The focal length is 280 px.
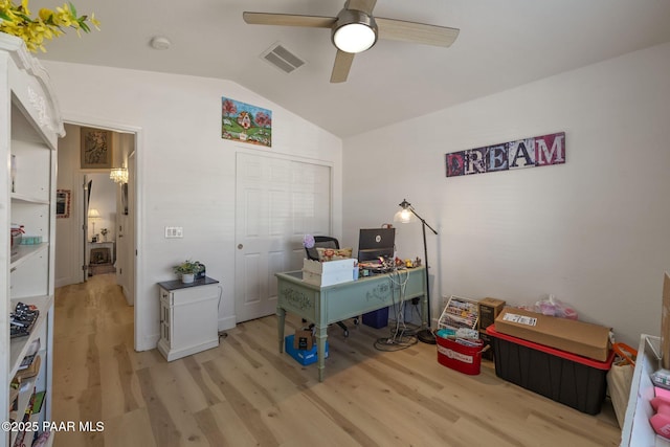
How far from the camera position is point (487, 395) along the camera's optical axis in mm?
2066

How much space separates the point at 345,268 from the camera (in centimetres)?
234

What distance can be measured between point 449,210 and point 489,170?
0.55 m

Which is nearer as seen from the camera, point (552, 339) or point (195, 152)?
point (552, 339)

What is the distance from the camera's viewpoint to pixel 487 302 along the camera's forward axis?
260 cm

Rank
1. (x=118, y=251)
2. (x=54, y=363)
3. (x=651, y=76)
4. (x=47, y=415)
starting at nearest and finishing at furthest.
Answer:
(x=47, y=415) → (x=651, y=76) → (x=54, y=363) → (x=118, y=251)

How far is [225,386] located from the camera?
2.14 metres

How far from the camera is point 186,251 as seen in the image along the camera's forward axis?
9.80 ft

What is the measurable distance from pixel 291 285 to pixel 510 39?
252 centimetres

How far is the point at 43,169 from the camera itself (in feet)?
4.98

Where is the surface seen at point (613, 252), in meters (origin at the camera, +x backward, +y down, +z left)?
(-2.10, 0.22, -2.06)

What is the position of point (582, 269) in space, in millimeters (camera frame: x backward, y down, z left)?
(-2227, 360, -1935)

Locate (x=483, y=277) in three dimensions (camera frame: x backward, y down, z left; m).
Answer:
(-2.79, 0.53, -1.45)

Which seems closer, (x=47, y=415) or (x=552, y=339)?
(x=47, y=415)

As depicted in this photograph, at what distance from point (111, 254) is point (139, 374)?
5.60 metres

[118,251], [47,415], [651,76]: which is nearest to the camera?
[47,415]

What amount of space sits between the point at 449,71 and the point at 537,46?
2.06 ft

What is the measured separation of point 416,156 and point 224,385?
9.59ft

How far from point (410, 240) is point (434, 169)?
86 cm

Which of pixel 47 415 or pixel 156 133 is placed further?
pixel 156 133

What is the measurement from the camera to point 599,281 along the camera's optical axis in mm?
2156

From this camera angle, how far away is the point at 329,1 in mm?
1909

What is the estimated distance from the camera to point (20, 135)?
139 centimetres
